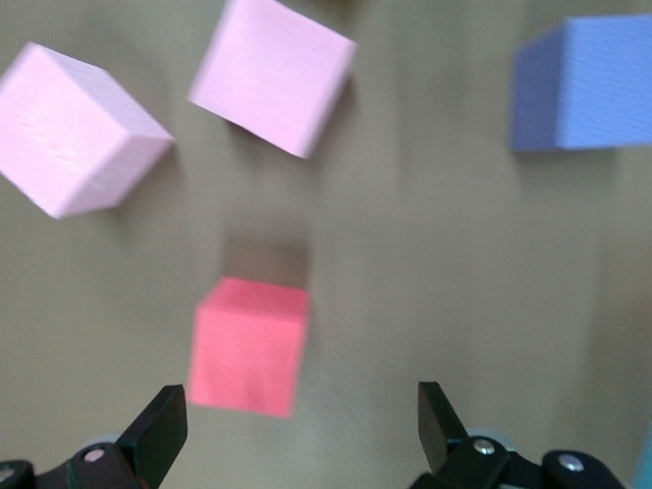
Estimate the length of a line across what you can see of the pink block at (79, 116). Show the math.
True span ~ 8.4 cm
Opposite edges: (18, 186), (113, 79)
Span in the image = sqrt((113 - 18)**2 + (186 - 79)**2) = 143 px
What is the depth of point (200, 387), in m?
0.23
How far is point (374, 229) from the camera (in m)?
0.27
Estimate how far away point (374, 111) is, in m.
0.25
